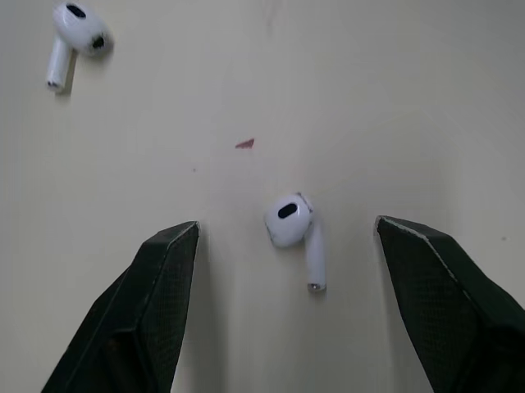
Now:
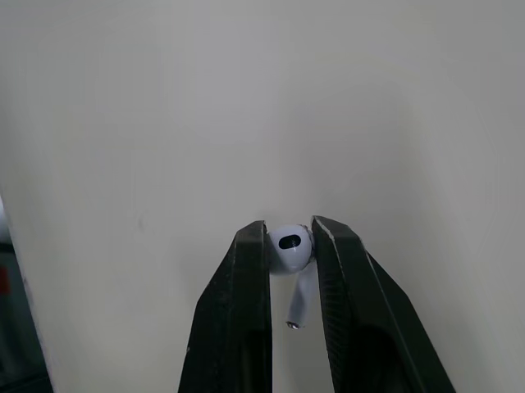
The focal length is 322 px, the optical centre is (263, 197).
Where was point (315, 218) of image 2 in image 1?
on the gripper
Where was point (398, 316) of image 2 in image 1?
on the gripper
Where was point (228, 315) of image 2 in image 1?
on the gripper
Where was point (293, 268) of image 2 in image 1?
moved
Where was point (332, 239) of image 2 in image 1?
on the gripper
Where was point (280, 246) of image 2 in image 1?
on the gripper
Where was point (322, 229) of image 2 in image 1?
on the gripper
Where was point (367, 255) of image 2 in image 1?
on the gripper
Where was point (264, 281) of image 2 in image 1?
on the gripper
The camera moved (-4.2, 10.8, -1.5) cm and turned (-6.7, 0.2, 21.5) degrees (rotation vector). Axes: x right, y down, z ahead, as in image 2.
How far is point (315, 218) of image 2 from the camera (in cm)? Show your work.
In image 1: it moves with the camera, so can't triangulate
Estimated depth ~ 9.5 cm
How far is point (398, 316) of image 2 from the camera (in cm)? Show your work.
In image 1: it moves with the camera, so can't triangulate
Estimated depth ~ 6.2 cm
